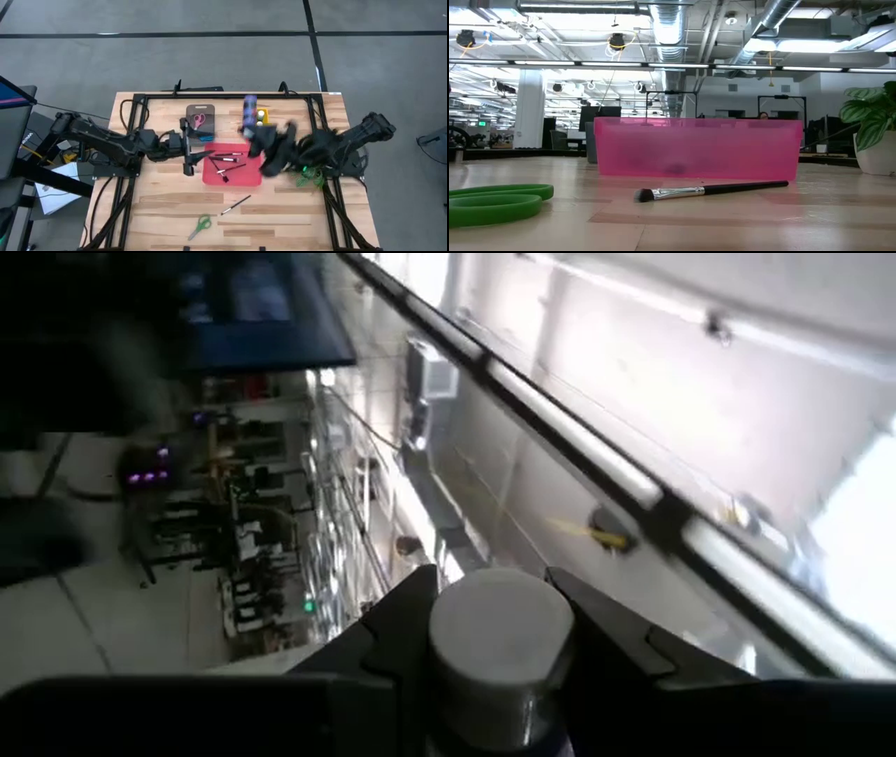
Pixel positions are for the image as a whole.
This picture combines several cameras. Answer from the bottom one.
[INFO] Euclidean distance to the white cap at (500, 620) from fingertips: 2.5 cm
